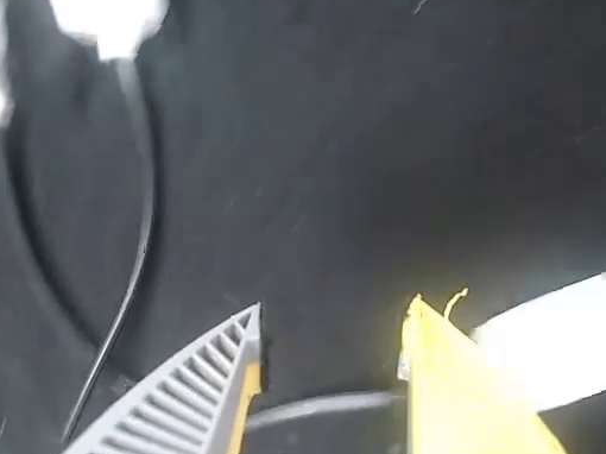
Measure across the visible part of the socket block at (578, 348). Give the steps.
Actual size ≈ 3.3 cm
Edges: (556, 290), (596, 394)
Size in pixels = √((596 − 556)² + (394 − 290)²) = 111 px
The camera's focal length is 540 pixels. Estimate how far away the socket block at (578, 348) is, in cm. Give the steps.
Depth = focal length × actual size ÷ size in pixels = 540 × 3.3 ÷ 111 = 16.1 cm
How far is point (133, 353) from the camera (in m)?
0.188
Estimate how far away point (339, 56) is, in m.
0.187
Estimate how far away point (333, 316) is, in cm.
18.5
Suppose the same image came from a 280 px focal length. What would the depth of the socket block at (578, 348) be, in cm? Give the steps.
Depth = focal length × actual size ÷ size in pixels = 280 × 3.3 ÷ 111 = 8.3 cm
